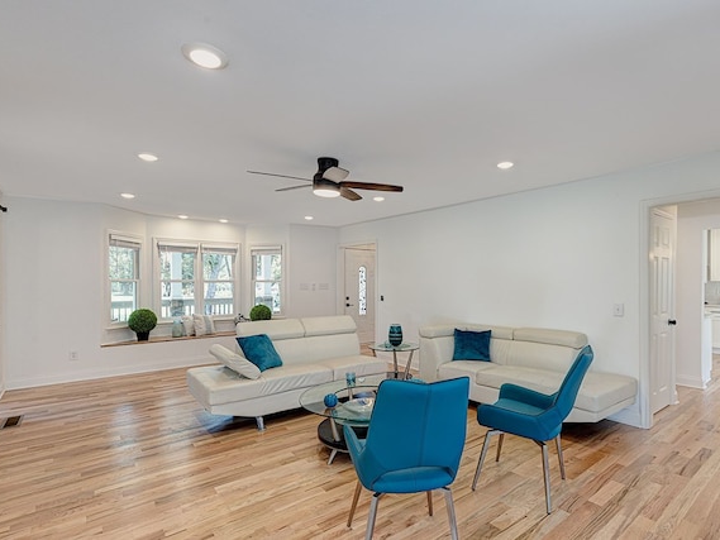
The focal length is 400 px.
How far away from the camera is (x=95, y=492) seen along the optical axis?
2.80 m

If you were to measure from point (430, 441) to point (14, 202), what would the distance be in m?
6.10

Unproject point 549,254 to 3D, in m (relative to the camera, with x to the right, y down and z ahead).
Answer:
(2.20, -0.18, 4.53)

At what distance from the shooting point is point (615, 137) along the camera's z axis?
9.54ft

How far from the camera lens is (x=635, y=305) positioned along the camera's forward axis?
3777mm

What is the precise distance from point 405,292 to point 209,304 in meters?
3.61

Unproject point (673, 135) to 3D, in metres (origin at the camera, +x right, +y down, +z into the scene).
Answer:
(2.33, -0.99, 2.86)

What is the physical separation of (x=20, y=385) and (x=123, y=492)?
3.79 metres

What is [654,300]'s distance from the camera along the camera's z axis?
3.87m

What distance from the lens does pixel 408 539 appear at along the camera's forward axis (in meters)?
2.21

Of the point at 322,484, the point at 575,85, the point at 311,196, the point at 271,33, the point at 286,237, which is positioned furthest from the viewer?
the point at 286,237

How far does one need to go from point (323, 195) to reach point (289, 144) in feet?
1.86

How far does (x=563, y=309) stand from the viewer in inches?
172

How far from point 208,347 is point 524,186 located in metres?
5.47

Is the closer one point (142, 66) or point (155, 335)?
point (142, 66)

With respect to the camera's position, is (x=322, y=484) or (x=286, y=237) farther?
(x=286, y=237)

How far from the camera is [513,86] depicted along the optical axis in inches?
84.6

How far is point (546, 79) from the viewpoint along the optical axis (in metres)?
2.06

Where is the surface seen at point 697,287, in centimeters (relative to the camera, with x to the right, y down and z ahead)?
(432, 23, 492)

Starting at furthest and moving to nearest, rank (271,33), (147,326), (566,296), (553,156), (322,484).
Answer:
(147,326), (566,296), (553,156), (322,484), (271,33)

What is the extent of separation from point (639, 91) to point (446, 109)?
1075mm

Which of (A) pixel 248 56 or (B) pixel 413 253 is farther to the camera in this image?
(B) pixel 413 253

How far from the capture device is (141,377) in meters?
5.90
